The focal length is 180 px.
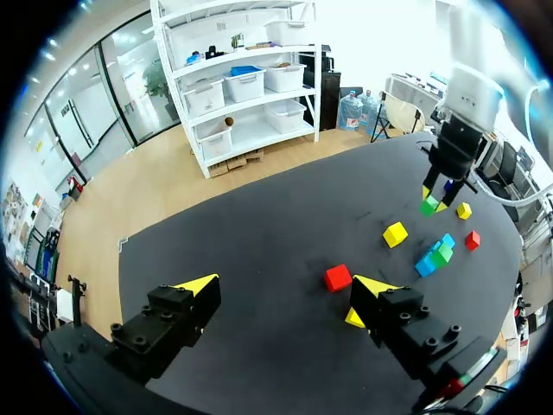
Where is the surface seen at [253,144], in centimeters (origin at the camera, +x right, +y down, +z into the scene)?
(-27.1, -57.5, 149.0)

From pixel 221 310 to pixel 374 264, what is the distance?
0.26 metres

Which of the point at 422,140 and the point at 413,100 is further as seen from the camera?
the point at 413,100

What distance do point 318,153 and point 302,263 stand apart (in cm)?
152.4

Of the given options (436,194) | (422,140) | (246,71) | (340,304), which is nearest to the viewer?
(340,304)

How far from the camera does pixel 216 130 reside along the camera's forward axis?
1291 mm

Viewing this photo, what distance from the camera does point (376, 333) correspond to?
0.213 feet

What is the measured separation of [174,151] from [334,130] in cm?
195.6

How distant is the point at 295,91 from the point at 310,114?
422 mm

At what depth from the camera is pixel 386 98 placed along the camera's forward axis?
1220 mm

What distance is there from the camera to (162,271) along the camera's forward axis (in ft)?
0.91

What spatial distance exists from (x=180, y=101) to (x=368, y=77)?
229.8 cm

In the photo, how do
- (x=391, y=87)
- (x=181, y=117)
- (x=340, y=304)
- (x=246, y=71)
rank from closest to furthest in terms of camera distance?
(x=340, y=304)
(x=181, y=117)
(x=246, y=71)
(x=391, y=87)

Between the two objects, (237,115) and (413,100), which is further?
(413,100)

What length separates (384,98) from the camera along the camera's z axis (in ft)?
4.07

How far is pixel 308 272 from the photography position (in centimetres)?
27.5

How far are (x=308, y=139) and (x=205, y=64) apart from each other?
125.4 cm

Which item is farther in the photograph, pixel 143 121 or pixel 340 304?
pixel 143 121

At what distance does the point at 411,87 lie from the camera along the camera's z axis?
1.93m

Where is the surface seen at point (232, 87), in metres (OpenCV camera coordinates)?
(-0.380, -0.888, 1.050)

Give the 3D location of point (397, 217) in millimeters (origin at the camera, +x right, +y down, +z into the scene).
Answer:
(231, 13, 324)

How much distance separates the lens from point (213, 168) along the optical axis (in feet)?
5.02

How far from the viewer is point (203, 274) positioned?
0.910 feet
